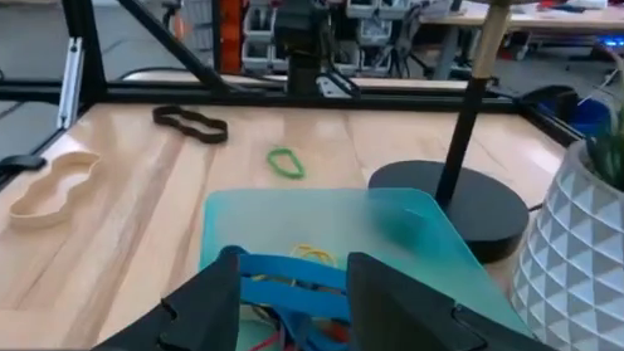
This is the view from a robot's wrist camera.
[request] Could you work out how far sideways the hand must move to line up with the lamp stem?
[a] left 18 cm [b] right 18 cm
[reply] [b]
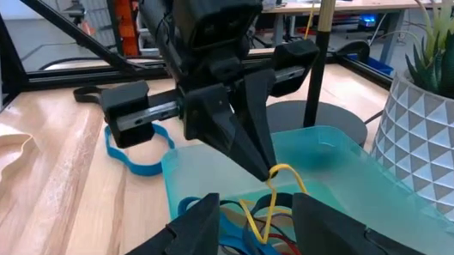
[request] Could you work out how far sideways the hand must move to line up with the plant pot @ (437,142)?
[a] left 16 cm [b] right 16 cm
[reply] [b]
